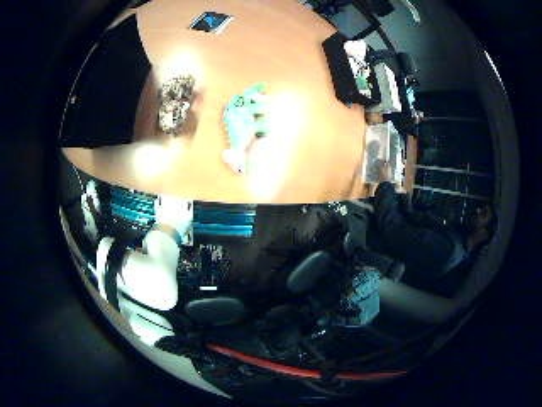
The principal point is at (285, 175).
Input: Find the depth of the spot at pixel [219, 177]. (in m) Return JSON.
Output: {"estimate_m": 0.365}
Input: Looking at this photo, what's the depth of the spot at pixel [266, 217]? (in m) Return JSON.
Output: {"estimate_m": 1.311}
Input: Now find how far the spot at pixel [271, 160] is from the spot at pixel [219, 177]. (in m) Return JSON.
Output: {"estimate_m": 0.188}
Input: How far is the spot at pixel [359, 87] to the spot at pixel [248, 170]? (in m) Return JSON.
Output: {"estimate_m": 0.825}
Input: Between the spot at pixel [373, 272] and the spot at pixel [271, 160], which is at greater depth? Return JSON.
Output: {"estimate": "spot at pixel [373, 272]"}
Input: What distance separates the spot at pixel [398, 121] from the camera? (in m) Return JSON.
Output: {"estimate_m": 0.805}
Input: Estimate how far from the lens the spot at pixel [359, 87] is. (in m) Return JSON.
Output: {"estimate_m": 0.631}
